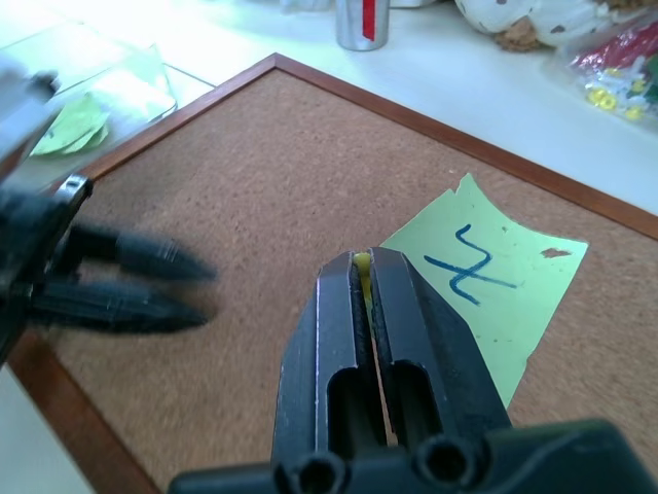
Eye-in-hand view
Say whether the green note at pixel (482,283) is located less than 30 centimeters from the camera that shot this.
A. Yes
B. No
A
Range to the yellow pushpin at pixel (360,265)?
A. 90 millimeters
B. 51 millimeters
A
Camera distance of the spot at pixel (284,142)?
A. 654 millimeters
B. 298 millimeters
B
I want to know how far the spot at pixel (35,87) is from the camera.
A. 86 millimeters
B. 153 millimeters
B
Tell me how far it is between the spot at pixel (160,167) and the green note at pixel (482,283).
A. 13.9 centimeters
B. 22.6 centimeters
B
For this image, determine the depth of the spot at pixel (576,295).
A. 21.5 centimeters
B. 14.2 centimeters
A
